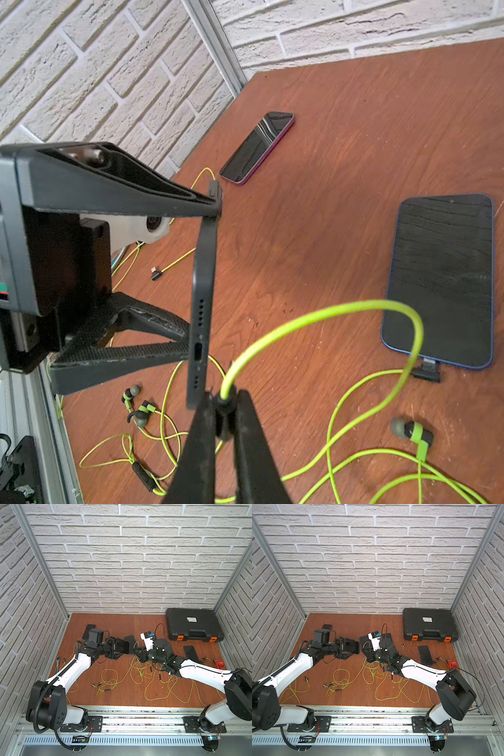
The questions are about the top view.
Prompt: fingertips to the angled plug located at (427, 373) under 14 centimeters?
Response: no

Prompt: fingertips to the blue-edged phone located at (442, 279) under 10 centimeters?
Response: no

